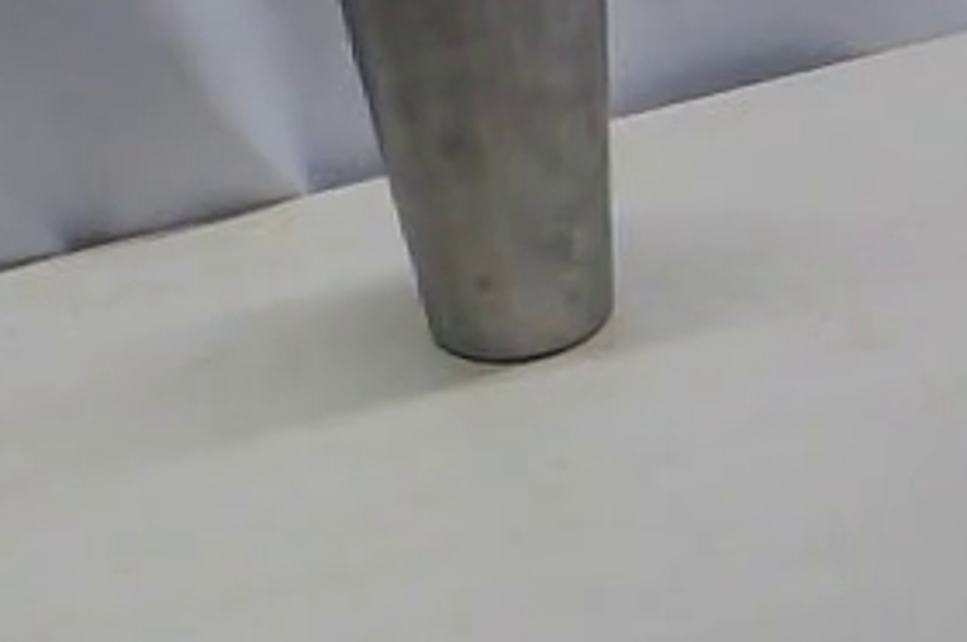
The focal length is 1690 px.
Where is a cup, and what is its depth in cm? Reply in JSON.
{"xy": [474, 91], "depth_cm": 49.6}
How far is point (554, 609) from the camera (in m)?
0.439
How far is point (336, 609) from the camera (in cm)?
45.8
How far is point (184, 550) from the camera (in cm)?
49.8
